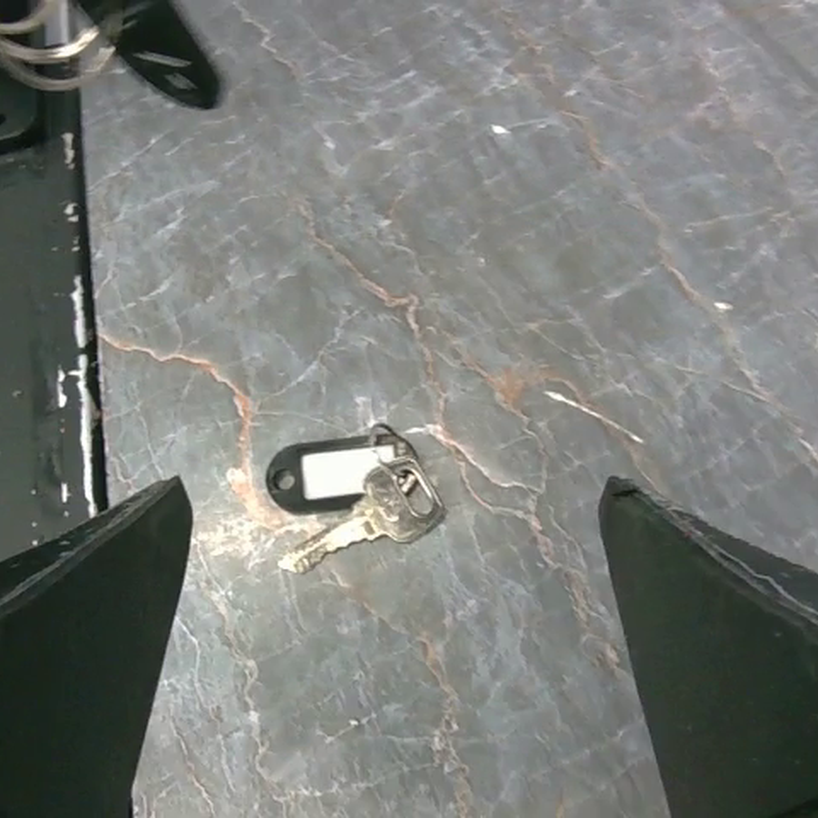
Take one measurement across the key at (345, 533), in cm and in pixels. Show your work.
Physical size ≈ 5.0 cm
Edge pixels: (287, 569), (428, 484)
Size in pixels = √((428 - 287)² + (569 - 484)²) = 165 px
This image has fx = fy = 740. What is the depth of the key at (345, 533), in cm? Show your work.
Depth = focal length · physical size / size in pixels = 740 · 5.0 / 165 = 22.4 cm
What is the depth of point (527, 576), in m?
0.219
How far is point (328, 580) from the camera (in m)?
0.224
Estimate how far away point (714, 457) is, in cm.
22.7
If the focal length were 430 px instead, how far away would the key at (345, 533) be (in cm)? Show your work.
Depth = focal length · physical size / size in pixels = 430 · 5.0 / 165 = 13.0 cm
